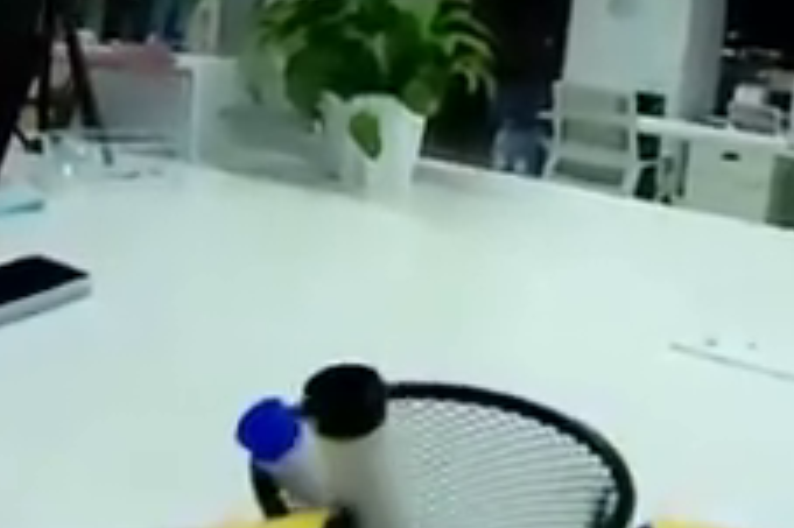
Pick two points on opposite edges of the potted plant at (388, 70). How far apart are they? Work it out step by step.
Physical size ≈ 29.5 cm
Opposite edges: (303, 113), (481, 24)
Size in pixels = √((481 - 303)² + (113 - 24)²) = 199 px
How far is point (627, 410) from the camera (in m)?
0.41
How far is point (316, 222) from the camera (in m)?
0.82
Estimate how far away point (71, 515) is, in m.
0.24
